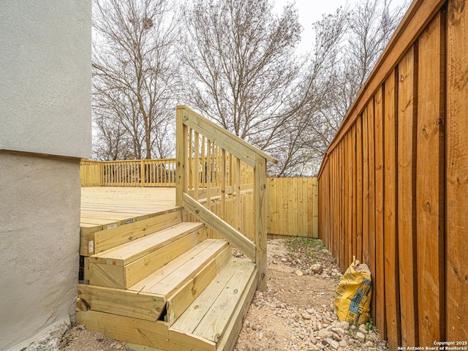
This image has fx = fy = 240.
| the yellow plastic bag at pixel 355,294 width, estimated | 0.27 meters |
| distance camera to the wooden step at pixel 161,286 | 1.43 meters |
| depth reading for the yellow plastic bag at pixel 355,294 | 1.84 meters |
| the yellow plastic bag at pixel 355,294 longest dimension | 0.48 meters |
